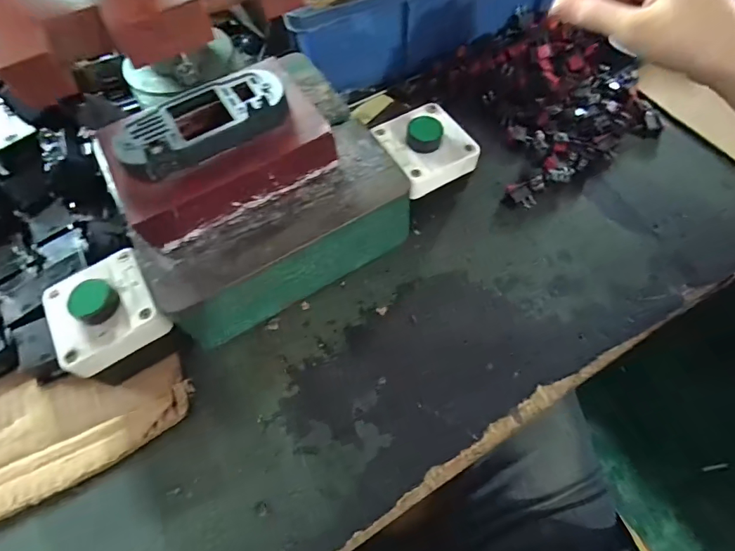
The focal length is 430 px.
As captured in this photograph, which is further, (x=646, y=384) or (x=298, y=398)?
(x=646, y=384)

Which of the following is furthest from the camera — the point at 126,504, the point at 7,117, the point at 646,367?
the point at 646,367

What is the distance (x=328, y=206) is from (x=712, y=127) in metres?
0.369

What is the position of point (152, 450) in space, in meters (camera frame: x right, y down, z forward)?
(-0.148, 0.120, 0.297)

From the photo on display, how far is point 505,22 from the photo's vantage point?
43.8 cm

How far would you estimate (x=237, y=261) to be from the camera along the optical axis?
28.9 cm

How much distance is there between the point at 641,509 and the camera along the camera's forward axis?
890mm

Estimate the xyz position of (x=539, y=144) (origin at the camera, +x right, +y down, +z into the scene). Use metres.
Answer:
(0.155, -0.118, 0.390)

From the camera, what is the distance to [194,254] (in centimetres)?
29.3

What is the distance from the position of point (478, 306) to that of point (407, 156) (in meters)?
0.129

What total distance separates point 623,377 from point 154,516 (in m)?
1.056

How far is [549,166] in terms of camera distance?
0.382 meters

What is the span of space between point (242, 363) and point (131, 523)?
4.69 inches

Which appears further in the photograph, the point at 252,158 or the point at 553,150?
the point at 553,150

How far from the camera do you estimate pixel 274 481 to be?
0.286 metres

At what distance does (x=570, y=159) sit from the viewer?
0.379 meters

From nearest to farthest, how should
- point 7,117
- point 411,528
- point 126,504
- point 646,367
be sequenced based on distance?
point 126,504
point 7,117
point 411,528
point 646,367

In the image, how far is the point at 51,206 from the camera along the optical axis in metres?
0.357

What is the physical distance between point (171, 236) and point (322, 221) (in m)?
0.100

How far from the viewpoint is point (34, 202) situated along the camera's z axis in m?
0.356

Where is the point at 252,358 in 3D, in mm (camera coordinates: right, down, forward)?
(-87, 63, 325)

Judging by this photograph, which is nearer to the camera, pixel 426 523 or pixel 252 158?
pixel 252 158
